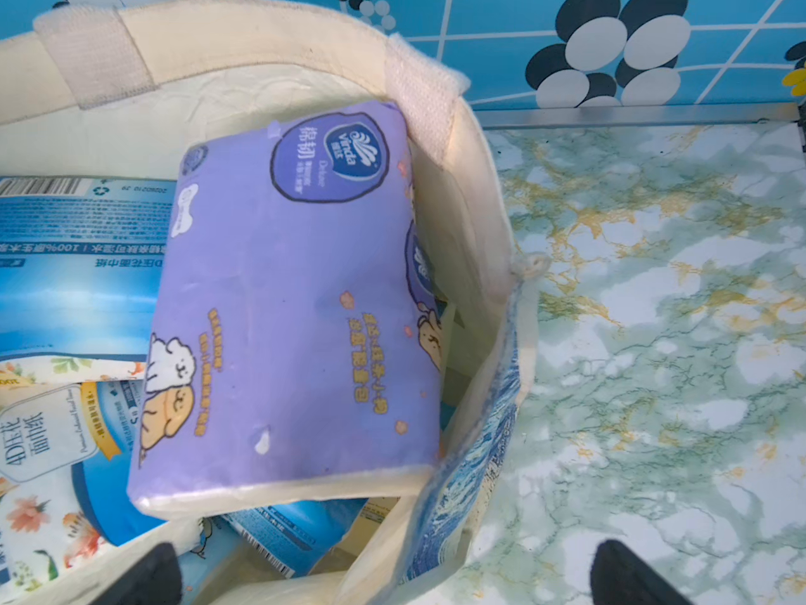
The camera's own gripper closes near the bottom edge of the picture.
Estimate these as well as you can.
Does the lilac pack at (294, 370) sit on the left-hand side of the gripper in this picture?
Yes
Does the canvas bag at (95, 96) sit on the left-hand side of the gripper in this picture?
Yes
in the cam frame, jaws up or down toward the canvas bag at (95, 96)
up
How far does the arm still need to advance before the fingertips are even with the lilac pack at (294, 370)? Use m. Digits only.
0.046
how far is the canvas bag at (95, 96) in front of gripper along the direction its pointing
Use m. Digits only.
0.162
